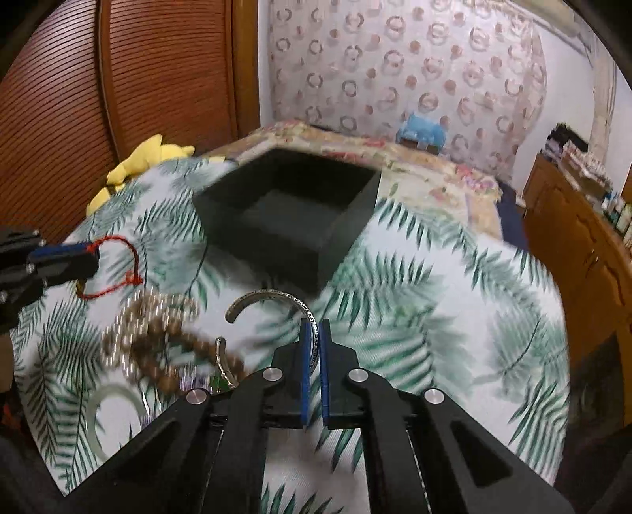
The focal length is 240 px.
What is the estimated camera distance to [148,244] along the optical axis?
0.754ft

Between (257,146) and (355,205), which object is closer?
(355,205)

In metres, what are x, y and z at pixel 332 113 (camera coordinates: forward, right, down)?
(1.783, 0.155, -1.307)

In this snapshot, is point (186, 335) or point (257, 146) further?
point (257, 146)

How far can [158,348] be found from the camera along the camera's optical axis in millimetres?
153

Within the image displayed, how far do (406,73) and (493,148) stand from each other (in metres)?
0.882

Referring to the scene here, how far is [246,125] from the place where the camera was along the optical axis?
1.306 m

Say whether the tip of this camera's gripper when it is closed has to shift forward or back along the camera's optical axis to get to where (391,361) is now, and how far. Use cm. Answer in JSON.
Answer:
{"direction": "forward", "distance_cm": 2.4}

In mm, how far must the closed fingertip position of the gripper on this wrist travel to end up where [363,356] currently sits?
49

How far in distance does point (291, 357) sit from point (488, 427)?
154mm

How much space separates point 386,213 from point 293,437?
0.235 meters

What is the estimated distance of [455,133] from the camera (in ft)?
4.754

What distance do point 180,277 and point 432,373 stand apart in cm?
22.3

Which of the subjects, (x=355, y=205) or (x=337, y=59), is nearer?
(x=355, y=205)

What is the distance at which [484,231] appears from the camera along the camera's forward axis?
0.720 metres

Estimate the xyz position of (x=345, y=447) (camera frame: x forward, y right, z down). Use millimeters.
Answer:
(115, 18, 108)

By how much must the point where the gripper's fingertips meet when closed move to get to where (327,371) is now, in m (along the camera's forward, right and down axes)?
(-0.045, 0.004, 0.002)

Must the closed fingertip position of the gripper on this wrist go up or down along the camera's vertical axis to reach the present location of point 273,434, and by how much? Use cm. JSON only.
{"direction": "down", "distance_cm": 6.5}

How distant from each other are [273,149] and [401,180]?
82.3cm

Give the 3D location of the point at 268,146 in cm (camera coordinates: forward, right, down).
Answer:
(107.9, -22.9, -59.1)

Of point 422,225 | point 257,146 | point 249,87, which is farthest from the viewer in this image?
point 249,87

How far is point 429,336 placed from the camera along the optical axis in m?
0.164

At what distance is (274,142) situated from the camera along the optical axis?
1129mm

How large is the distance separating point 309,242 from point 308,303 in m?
0.056

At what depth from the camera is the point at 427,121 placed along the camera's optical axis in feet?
4.916

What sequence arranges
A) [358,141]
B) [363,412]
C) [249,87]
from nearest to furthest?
[363,412]
[358,141]
[249,87]

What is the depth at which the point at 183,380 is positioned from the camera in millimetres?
133
